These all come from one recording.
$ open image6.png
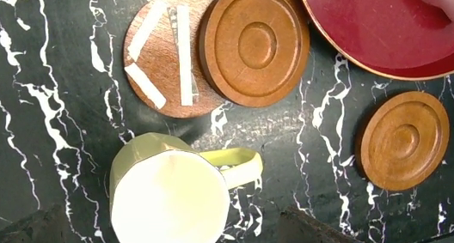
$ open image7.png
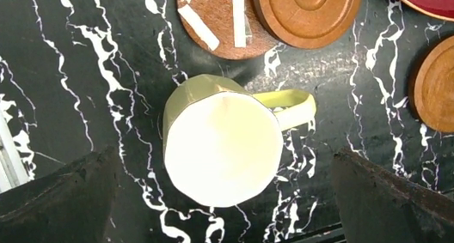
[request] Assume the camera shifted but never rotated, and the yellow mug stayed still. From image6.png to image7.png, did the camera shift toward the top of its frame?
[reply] No.
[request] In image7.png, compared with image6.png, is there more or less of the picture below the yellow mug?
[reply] More.
